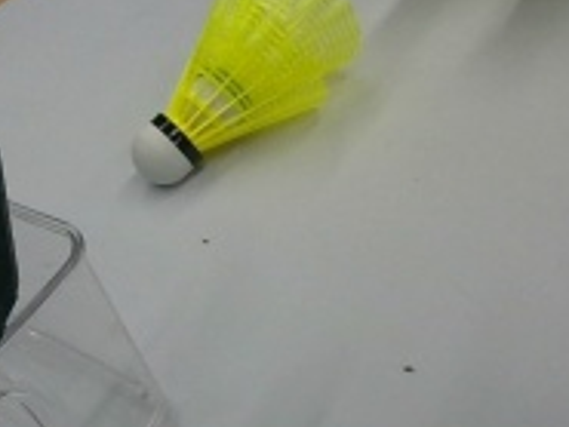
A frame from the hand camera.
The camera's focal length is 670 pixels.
Relative to the camera, is point (364, 158) farther off than point (478, 225)? True or false?
true
Relative to the camera, is point (179, 127) farther off than point (41, 235)? True or false?
true
Judging by depth only, is point (256, 188) nearer to the viewer than point (469, 47)? True or false?
true
How far does the camera sit from point (336, 7)? Give it in centimeters.
29.4
Give an estimate of the distance between point (364, 158) and point (469, 47). Give it in centimeters.
9.1
